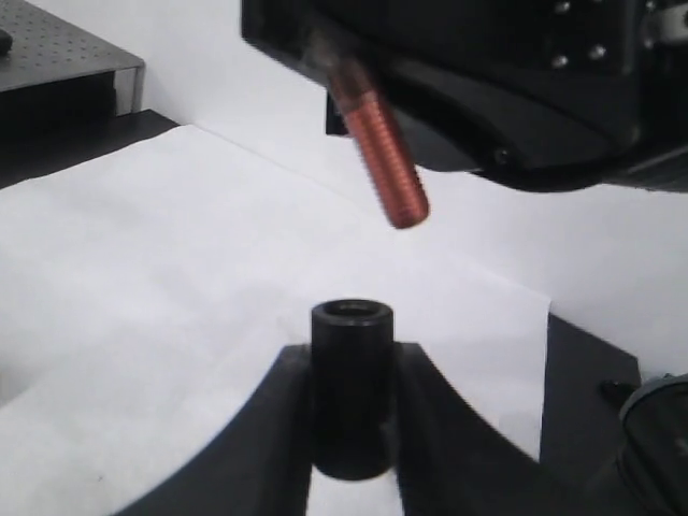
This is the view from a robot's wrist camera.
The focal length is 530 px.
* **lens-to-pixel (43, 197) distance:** 0.560 m
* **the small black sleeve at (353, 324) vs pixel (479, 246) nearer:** the small black sleeve at (353, 324)
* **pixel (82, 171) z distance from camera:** 0.619 m
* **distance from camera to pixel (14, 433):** 0.358 m
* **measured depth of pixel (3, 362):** 0.397 m
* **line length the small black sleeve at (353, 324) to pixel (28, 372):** 0.387 m
